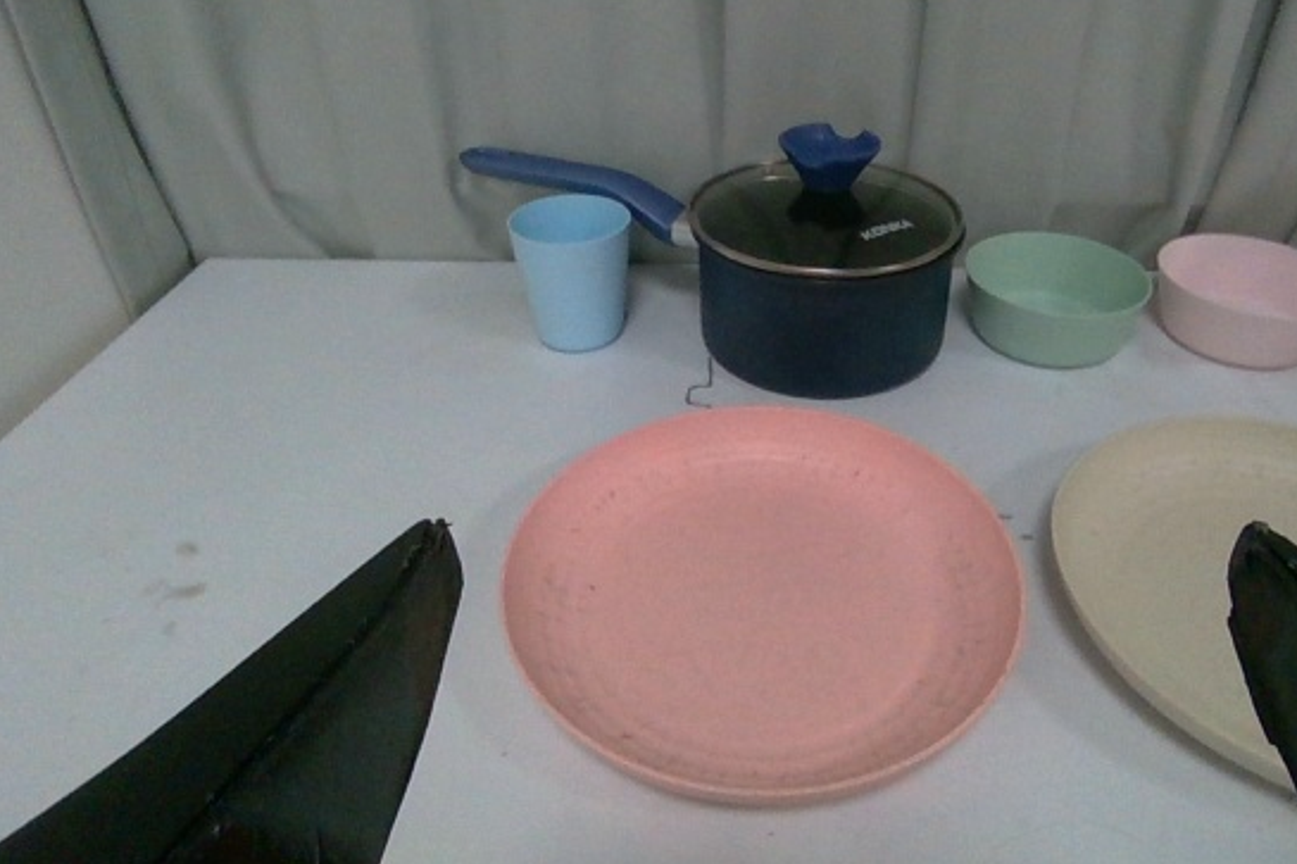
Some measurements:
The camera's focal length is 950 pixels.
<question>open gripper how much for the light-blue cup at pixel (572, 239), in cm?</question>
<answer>6.5 cm</answer>
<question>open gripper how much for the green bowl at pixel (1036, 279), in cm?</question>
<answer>10.3 cm</answer>
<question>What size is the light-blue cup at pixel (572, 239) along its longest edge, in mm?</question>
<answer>102 mm</answer>
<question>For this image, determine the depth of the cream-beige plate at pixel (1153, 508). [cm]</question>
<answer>47.1 cm</answer>
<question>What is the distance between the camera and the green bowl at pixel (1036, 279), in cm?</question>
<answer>67.3 cm</answer>
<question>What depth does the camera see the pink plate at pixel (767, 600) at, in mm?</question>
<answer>437 mm</answer>
